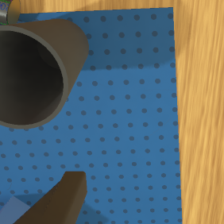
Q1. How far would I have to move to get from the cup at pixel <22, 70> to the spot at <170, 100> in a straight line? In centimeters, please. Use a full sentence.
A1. The real-world distance between the cup at pixel <22, 70> and the spot at <170, 100> is approximately 12.9 centimeters.

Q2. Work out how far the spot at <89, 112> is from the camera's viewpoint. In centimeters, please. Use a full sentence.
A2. As far as I can tell, the spot at <89, 112> is 34.1 centimeters from the camera.

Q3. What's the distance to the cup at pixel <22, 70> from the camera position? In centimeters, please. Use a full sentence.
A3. The picture puts the cup at pixel <22, 70> at a depth of 29.4 centimeters.

